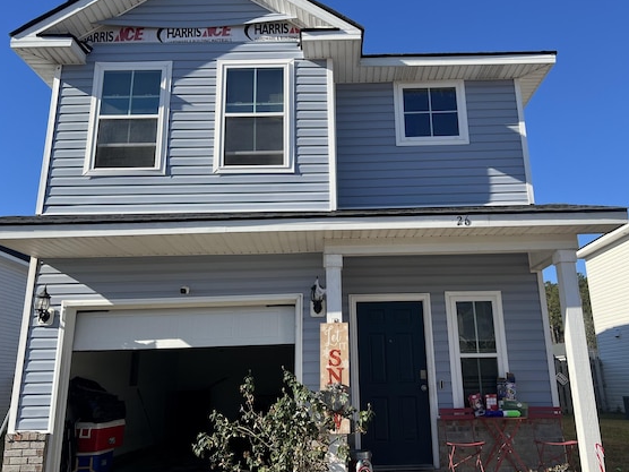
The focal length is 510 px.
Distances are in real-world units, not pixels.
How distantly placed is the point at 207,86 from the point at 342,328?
3.75 m

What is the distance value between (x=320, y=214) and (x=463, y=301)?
2.62 m

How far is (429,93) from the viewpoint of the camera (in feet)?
24.7

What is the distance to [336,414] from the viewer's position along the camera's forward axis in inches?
209

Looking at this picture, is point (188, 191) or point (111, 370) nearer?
point (188, 191)

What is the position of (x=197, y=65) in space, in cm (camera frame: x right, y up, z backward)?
(-160, 234, -698)

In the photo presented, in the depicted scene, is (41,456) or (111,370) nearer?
(41,456)

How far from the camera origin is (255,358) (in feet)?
39.3

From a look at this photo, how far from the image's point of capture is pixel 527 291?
6893 millimetres

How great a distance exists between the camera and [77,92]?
22.9 feet

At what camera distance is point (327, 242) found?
602 cm

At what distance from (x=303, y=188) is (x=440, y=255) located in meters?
2.19

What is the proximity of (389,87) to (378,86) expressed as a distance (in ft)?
0.56

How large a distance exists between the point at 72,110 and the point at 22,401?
3744mm

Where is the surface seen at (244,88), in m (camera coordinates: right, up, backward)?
(-0.94, 2.00, -6.93)

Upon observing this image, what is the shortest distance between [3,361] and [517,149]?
522 inches

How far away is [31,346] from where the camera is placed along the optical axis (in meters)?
6.32

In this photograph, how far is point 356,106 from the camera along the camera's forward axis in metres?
7.53

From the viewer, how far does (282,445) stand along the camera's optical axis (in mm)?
4781

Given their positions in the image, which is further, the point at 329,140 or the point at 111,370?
the point at 111,370

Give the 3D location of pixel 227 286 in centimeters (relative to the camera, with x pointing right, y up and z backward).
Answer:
(-110, -65, -646)
